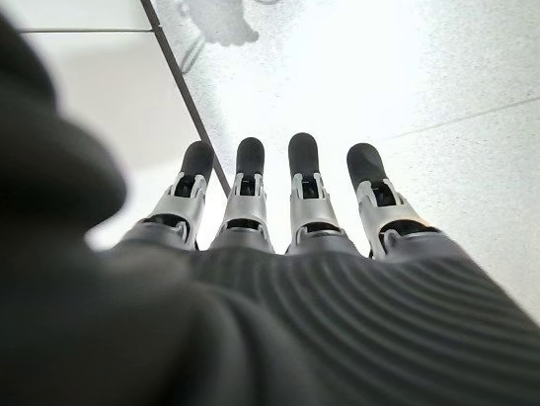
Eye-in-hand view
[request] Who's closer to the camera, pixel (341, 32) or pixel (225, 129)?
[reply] pixel (341, 32)
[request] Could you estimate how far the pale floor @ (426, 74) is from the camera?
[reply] 421mm
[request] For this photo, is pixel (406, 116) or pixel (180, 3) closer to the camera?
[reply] pixel (180, 3)
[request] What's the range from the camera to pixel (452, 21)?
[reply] 390mm
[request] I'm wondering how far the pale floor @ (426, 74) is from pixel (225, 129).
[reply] 294mm
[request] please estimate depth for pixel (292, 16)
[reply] 397mm
